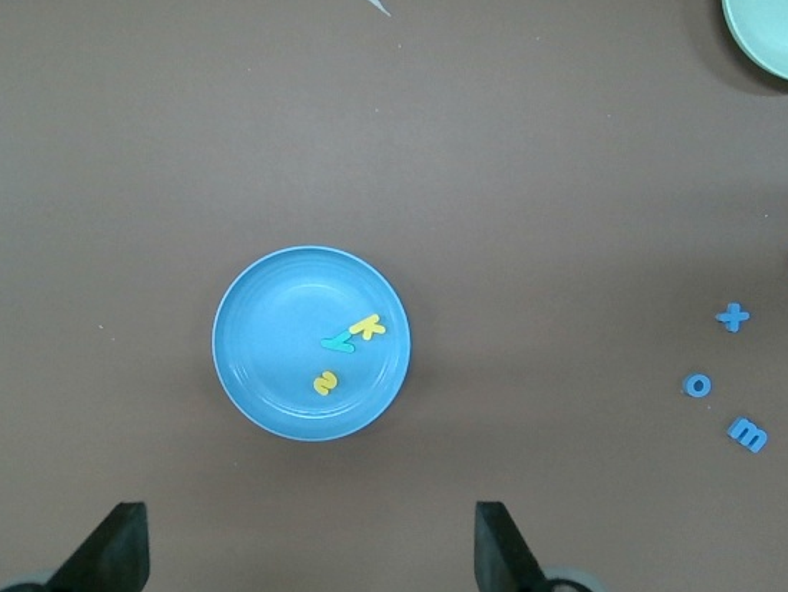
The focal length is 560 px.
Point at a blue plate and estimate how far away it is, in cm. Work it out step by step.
Pixel: (288, 313)
Endpoints: (212, 344), (409, 344)
Span in the image = 409 - 212 = 197 px
Real span ≈ 19.6 cm
Depth = focal length * real span / span in the image = 560 * 19.6 / 197 = 55.7 cm
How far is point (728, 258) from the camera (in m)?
0.562
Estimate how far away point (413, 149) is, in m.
0.554
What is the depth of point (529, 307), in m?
0.570
